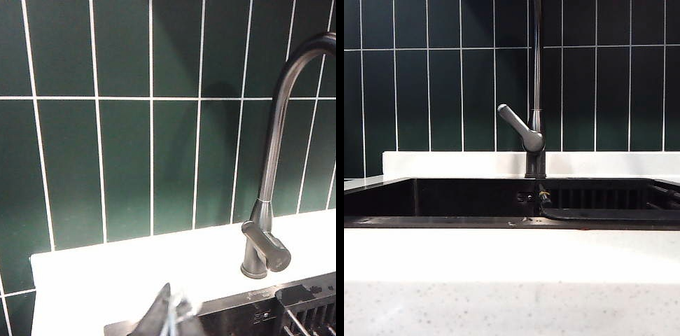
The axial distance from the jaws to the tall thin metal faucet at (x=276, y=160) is 14.7 in.
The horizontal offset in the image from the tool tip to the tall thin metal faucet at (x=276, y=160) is 4.6 in to the right.
